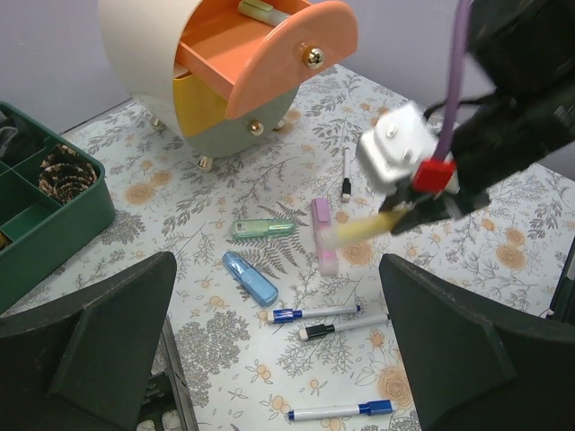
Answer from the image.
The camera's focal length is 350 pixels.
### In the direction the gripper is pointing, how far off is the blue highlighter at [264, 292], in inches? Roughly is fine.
5 in or so.

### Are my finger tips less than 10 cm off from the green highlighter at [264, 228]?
No.

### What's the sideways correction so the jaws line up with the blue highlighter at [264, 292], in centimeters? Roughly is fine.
Roughly 2 cm left for the blue highlighter at [264, 292].

